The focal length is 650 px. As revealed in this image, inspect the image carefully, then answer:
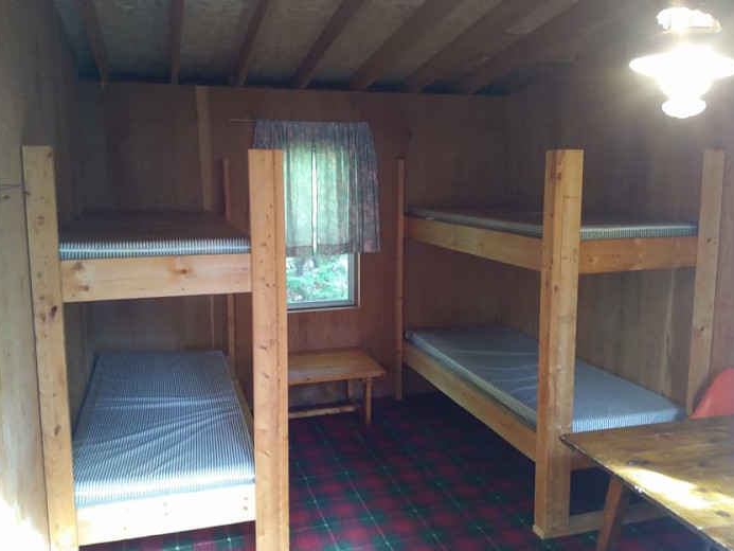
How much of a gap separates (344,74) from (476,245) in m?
1.62

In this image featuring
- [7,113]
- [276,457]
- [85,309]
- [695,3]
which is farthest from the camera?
[85,309]

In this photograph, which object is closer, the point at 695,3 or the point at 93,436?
the point at 695,3

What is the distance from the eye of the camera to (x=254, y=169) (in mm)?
2320

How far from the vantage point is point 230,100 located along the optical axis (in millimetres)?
4266

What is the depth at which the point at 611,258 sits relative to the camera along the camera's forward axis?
2.91 metres

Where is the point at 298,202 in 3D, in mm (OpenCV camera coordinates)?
(-469, -494, 4399)

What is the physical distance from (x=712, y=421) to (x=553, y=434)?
2.31 feet

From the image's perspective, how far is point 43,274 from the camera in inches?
87.8

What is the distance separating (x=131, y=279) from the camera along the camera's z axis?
2.30 metres

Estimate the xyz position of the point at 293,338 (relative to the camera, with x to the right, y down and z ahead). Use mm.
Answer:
(-524, 451, 4628)

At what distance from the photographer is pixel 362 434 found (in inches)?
164

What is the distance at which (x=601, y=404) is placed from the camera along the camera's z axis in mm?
3228

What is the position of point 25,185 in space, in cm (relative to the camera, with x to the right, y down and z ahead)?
(-117, -31, 220)

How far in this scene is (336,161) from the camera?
4461 mm

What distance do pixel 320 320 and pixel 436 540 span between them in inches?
81.7

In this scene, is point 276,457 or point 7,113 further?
point 276,457

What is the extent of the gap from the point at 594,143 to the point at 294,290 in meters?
2.23

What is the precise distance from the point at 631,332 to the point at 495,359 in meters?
0.80

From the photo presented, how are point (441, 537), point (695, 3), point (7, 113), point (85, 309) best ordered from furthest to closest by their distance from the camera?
1. point (85, 309)
2. point (441, 537)
3. point (7, 113)
4. point (695, 3)

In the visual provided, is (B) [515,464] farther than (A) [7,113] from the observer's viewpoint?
Yes

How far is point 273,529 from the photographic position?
2.48 m

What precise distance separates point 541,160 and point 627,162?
0.89 meters
